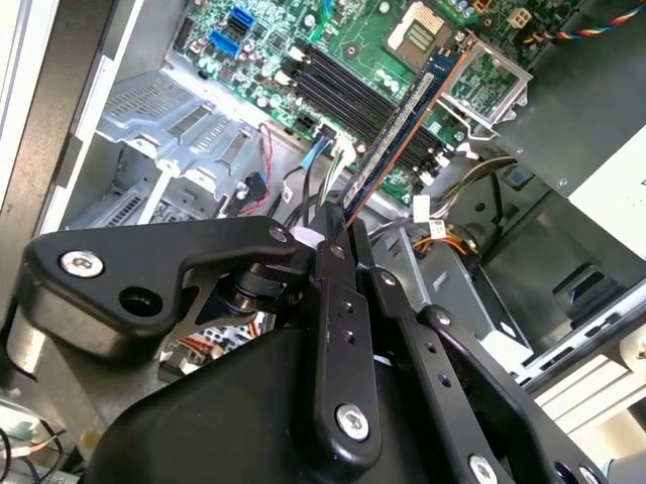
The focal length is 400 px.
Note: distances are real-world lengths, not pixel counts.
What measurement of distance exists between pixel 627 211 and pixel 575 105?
79 millimetres

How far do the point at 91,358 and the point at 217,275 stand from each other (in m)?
0.032

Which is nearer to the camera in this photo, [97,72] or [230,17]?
[97,72]

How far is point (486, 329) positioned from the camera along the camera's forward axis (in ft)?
0.915

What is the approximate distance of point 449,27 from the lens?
305 mm

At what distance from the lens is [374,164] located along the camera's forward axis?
14.3cm

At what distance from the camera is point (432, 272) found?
1.216 ft

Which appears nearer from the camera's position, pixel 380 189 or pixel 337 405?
pixel 337 405

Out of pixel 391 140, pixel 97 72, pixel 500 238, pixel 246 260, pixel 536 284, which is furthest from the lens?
pixel 500 238

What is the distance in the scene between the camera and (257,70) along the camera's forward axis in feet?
1.053

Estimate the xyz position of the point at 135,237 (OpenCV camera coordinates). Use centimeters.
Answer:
(-3.7, -0.1, 7.9)

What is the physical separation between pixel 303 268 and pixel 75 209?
0.262 meters

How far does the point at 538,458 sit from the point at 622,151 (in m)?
0.201

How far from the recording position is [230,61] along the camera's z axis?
0.318 m

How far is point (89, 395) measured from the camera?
6.3 cm

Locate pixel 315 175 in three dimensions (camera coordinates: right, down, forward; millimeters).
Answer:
(-6, -57, 350)

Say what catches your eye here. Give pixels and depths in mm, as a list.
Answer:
- ram (400, 136): 136 mm

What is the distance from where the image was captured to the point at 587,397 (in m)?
0.560
